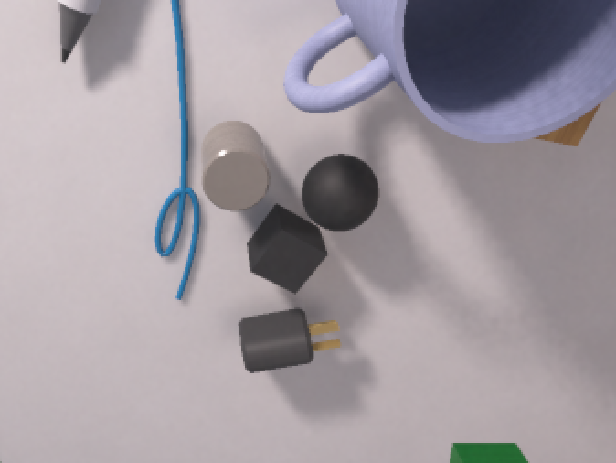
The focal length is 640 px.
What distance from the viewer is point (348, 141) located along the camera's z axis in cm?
35.3

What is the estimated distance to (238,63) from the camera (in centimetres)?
32.3

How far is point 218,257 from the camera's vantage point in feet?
1.231

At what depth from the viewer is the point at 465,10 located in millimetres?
326

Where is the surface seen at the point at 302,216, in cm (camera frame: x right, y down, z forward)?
(-0.4, -0.8, 37.1)

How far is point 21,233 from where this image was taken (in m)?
0.348

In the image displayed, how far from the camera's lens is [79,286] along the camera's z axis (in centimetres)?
37.0

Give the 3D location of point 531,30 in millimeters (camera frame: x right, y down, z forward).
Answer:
(89, -80, 288)

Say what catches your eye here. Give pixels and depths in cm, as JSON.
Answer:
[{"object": "cube", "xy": [286, 249], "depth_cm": 34.4}, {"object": "ball", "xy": [340, 193], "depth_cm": 32.4}, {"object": "cylinder", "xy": [234, 167], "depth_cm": 30.7}, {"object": "charger", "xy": [282, 339], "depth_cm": 37.2}]

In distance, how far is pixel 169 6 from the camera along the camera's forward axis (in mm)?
305

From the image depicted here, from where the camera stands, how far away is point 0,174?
330 millimetres

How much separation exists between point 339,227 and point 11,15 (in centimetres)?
18.7
